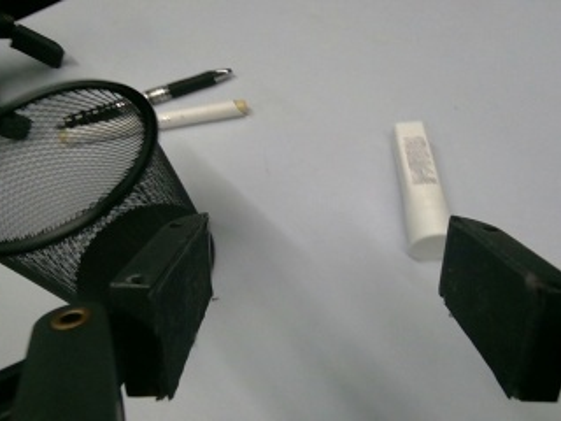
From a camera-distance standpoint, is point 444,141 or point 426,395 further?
point 444,141

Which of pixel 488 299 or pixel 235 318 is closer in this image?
pixel 488 299

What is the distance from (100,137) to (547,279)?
190mm

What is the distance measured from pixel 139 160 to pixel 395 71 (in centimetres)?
23.4

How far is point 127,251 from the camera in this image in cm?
14.1

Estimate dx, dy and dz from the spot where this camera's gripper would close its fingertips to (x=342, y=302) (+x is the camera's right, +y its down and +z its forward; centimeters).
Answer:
(2.2, 4.3, 9.1)

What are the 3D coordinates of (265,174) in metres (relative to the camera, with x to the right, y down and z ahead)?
(-0.010, -0.024, 0.259)

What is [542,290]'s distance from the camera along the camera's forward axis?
66 millimetres

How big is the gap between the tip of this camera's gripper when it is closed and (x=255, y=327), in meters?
0.109

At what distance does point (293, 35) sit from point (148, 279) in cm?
32.9

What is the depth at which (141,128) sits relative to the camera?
16.4 centimetres

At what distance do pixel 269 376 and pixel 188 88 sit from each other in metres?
0.233

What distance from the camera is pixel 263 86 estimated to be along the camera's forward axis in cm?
31.2

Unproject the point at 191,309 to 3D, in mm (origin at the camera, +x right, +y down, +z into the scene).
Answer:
(-20, 22, 86)

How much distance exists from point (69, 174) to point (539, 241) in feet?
0.834

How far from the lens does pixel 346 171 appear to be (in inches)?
9.93

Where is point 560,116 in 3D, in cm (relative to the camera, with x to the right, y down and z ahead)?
(19.1, -6.4, 25.4)

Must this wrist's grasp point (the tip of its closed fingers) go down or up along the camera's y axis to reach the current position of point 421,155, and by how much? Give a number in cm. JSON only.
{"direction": "up", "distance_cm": 3.9}

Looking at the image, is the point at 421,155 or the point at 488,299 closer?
the point at 488,299

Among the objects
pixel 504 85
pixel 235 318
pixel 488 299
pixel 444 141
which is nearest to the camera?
pixel 488 299

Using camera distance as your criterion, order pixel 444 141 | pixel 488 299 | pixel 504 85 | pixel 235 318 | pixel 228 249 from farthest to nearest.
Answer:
pixel 504 85, pixel 444 141, pixel 228 249, pixel 235 318, pixel 488 299

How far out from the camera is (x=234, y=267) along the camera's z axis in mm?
224

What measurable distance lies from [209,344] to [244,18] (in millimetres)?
313

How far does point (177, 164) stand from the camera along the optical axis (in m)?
0.276

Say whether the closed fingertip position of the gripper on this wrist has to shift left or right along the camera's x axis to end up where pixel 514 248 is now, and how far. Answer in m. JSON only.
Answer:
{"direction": "right", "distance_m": 0.039}

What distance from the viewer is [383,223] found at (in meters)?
0.226

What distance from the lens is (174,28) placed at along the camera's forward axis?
381 mm
